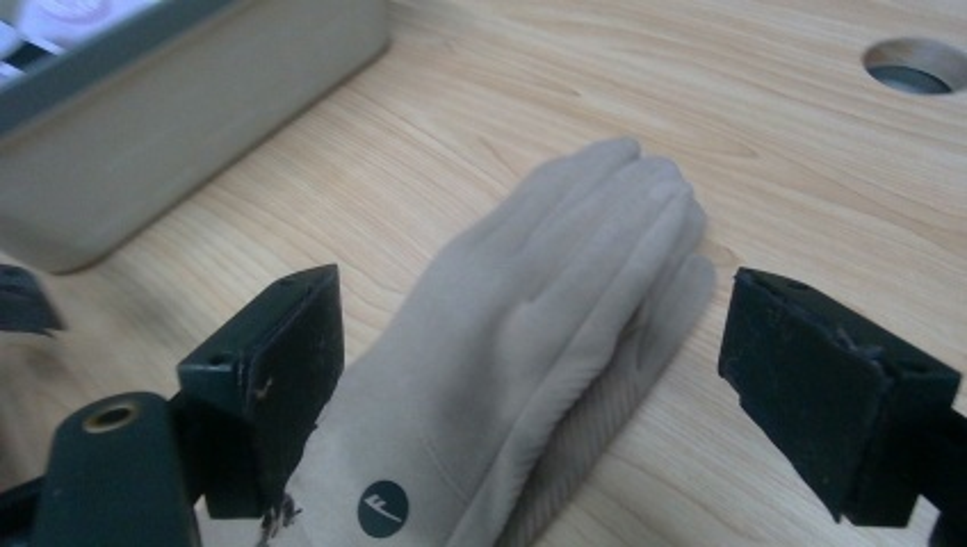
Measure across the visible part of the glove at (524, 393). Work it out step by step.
Physical size: about 9.2 cm
Endpoints: (404, 303), (603, 453)
Size in the image = sqrt((603 - 404)^2 + (453 - 303)^2) = 249 px
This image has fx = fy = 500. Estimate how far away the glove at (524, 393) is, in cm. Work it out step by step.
Depth = focal length * physical size / size in the image = 500 * 9.2 / 249 = 18.5 cm
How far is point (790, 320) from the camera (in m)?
0.075
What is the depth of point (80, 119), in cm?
21.1
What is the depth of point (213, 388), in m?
0.063
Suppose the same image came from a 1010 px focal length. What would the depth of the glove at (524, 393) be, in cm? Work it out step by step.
Depth = focal length * physical size / size in the image = 1010 * 9.2 / 249 = 37.3 cm
